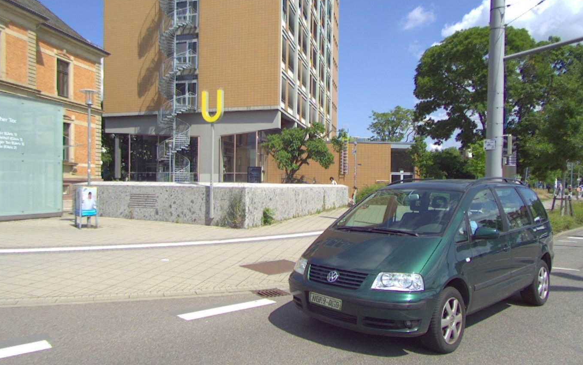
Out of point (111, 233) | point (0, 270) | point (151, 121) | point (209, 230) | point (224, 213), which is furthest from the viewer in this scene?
point (151, 121)

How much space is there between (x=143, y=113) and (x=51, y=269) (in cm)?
3438

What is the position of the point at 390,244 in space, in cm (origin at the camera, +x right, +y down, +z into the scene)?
(100, 62, 449)

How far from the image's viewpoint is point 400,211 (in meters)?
6.61

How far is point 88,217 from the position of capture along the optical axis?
15281 mm

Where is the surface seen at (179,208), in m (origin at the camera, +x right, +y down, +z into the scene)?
(-3.97, 0.87, 14.69)

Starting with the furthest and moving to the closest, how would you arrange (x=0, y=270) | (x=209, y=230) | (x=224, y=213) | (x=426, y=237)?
(x=224, y=213) → (x=209, y=230) → (x=0, y=270) → (x=426, y=237)

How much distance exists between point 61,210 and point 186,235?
9927 millimetres

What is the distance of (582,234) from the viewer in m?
16.0

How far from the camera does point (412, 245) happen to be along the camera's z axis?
441 centimetres

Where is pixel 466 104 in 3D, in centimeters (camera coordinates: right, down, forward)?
(2166, -934, 5601)

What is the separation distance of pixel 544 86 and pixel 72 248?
48.4 m

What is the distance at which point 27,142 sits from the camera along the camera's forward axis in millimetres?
14252

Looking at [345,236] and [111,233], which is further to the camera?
[111,233]

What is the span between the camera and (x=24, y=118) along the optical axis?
14178 mm

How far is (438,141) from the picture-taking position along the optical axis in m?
59.3

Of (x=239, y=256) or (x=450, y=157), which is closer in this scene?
(x=239, y=256)

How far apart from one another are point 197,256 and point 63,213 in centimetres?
1106

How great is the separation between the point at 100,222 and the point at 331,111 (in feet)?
194

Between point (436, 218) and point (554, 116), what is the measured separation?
16.1 meters

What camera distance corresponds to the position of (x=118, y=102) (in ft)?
131

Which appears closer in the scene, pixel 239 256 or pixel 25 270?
pixel 25 270

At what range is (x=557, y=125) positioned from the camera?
20379 millimetres
